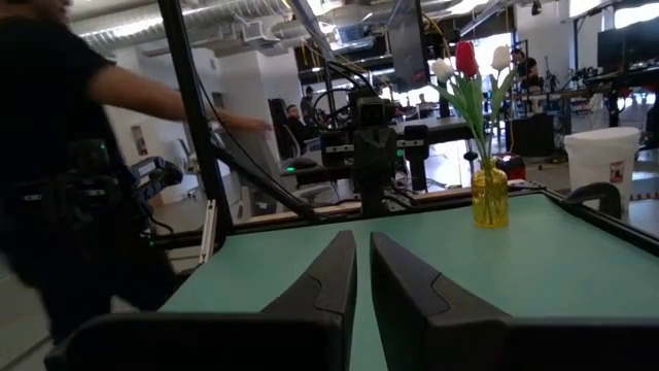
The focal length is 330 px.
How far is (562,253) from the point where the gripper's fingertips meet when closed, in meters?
0.507

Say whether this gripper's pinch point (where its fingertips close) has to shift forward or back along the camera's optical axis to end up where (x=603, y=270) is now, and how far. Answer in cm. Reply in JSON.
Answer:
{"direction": "forward", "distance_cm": 32.0}

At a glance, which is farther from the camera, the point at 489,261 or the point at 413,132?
the point at 413,132

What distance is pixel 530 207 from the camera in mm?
668

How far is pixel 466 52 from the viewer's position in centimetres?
58.4

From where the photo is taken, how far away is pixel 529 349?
1.42 inches

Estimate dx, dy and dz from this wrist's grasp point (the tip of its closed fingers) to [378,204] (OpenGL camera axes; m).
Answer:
(0.093, -0.021, -0.654)

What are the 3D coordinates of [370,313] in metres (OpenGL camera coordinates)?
(0.048, -0.162, -0.427)

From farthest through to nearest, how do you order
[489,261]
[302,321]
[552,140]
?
1. [552,140]
2. [489,261]
3. [302,321]

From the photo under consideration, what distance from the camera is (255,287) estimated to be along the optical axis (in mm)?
545

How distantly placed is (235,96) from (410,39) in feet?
15.494

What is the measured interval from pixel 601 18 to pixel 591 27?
139 mm

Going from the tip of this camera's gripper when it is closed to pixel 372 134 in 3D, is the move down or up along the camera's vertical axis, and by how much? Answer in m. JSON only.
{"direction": "up", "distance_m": 0.112}

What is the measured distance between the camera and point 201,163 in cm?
76.5

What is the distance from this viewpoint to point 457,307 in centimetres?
6.0

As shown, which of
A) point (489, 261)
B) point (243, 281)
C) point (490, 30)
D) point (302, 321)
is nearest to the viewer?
point (302, 321)

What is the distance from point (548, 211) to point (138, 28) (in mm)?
5464

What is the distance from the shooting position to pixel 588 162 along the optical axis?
2.532 metres

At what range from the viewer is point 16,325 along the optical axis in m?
2.364

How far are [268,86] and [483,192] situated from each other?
5.337 meters

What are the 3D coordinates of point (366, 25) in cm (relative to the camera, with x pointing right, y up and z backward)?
(52.7, 257.1, -528.6)

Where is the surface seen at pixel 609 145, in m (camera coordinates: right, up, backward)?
(2.030, 0.304, -2.429)

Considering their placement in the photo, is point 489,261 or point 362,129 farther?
point 362,129

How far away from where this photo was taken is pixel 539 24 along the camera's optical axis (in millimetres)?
4830

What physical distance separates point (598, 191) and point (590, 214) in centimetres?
9.0

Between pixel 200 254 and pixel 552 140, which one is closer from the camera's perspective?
pixel 200 254

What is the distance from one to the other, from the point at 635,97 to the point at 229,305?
5210 mm
